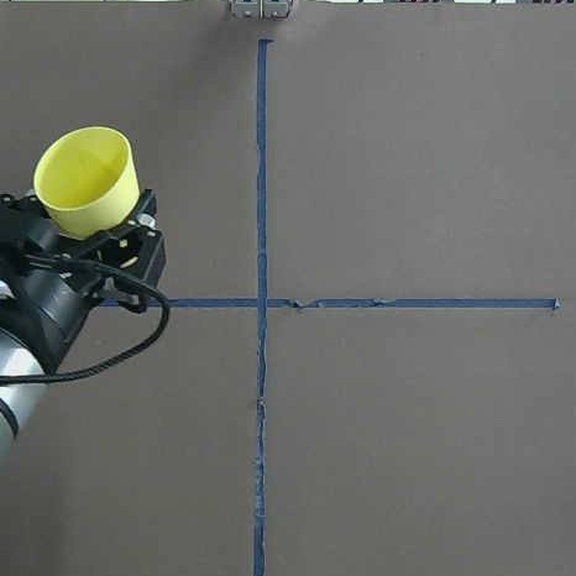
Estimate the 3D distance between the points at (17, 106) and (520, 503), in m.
0.701
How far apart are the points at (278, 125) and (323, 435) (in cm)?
37.0
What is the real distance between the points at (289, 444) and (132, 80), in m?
0.471
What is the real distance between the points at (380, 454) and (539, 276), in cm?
26.1
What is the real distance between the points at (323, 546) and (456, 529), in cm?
12.8
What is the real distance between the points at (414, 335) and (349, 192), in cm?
18.4
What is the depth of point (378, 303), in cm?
89.8
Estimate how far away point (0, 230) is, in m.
0.495
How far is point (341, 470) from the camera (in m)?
0.833
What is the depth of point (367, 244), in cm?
92.5
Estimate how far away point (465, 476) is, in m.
0.832
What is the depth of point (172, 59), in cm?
101.2
